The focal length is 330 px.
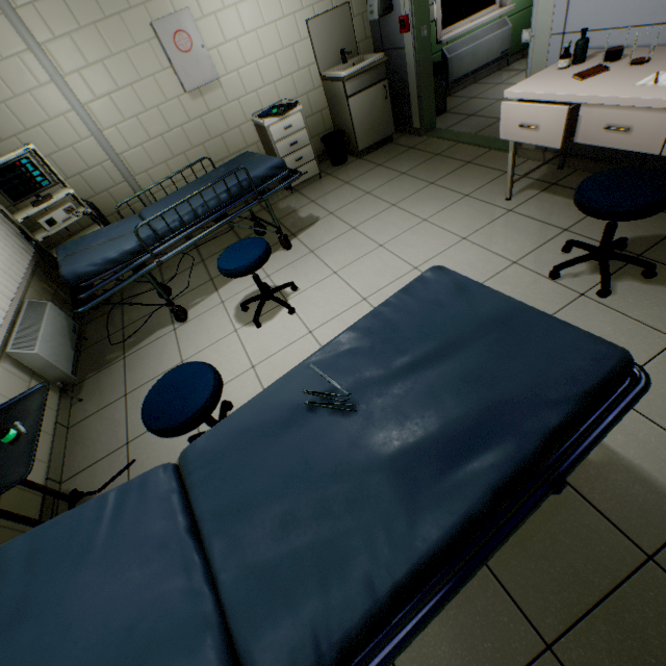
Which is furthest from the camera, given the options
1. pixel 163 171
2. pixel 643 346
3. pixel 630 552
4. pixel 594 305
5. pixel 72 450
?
pixel 163 171

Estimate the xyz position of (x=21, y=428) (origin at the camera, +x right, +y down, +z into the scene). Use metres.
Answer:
(-1.47, 0.45, 1.57)

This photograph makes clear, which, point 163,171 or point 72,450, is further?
point 163,171

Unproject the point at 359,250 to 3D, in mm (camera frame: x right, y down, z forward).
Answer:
(247, -771, 3102)

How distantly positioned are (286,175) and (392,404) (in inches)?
103

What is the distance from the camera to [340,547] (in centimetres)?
81

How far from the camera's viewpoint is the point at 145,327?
3277 mm

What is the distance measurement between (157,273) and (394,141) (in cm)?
362

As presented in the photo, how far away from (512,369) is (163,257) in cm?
262

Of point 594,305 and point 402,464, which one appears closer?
point 402,464

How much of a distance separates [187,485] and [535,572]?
4.40ft

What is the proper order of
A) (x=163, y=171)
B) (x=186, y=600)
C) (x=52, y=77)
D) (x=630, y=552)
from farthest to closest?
1. (x=163, y=171)
2. (x=52, y=77)
3. (x=630, y=552)
4. (x=186, y=600)

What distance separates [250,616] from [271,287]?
257 centimetres

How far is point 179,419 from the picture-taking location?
5.15 ft

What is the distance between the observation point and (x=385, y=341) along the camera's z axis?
1204mm

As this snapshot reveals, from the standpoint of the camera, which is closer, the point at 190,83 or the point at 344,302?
the point at 344,302

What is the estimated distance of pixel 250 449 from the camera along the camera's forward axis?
1.07 metres

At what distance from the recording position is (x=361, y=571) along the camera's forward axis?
29.9 inches

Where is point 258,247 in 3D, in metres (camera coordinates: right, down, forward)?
(-0.55, -0.64, 2.48)

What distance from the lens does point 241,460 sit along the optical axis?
1.04 m

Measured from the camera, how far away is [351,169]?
174 inches

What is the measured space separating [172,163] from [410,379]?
4328mm

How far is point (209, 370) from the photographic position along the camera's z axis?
174 cm
